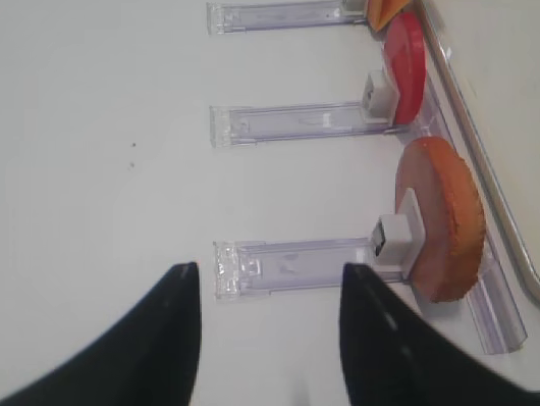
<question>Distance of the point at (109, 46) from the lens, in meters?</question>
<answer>0.474</answer>
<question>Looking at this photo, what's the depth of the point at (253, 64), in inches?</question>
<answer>17.9</answer>
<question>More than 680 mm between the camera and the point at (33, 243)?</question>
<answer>no</answer>
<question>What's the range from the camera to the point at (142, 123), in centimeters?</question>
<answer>42.1</answer>
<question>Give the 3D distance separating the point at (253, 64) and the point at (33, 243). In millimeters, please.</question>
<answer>238</answer>
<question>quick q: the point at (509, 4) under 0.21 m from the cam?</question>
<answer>no</answer>
